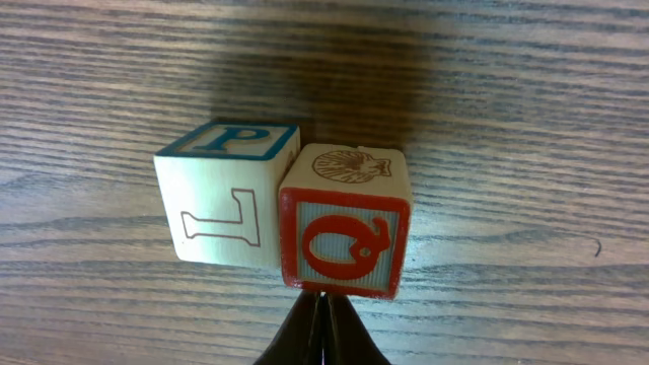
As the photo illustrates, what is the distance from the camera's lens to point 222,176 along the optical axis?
0.07 meters

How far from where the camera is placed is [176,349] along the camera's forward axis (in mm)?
155

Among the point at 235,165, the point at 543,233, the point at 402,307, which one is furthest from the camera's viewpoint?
the point at 402,307

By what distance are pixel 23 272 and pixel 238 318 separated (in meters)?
0.10

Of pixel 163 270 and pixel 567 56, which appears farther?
pixel 163 270

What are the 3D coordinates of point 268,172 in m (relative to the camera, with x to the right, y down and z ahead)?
(-0.012, -0.002, 0.074)

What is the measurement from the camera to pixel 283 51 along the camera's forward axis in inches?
3.56

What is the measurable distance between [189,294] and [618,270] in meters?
0.15

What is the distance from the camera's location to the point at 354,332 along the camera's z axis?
0.213ft

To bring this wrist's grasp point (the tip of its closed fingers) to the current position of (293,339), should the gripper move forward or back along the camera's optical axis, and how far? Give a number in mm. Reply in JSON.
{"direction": "back", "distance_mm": 32}

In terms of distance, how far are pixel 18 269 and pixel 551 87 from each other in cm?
21.7

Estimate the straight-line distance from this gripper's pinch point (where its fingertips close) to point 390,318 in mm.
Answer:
44

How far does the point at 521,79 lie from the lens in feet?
0.28

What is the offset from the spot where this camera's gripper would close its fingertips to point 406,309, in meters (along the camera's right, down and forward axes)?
(0.032, 0.013, 0.027)

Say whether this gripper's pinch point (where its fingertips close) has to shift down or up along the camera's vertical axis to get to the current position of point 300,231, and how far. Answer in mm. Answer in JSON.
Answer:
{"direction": "up", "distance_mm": 23}

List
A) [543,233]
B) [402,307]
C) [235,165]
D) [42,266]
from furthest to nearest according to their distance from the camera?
1. [42,266]
2. [402,307]
3. [543,233]
4. [235,165]

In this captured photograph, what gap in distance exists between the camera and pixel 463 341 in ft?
0.41

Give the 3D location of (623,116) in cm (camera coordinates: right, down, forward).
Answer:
(7.8, -1.7, 8.4)

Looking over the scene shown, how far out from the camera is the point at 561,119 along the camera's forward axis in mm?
86

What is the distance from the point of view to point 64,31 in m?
0.10

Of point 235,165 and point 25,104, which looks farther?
point 25,104

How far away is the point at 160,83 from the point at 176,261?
7.0cm

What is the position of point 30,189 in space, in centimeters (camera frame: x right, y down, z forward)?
(-11.3, 0.3, 12.7)

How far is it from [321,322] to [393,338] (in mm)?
64

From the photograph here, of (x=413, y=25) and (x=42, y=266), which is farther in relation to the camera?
(x=42, y=266)

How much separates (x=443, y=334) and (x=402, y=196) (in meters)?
0.08

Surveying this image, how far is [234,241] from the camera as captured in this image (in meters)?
0.08
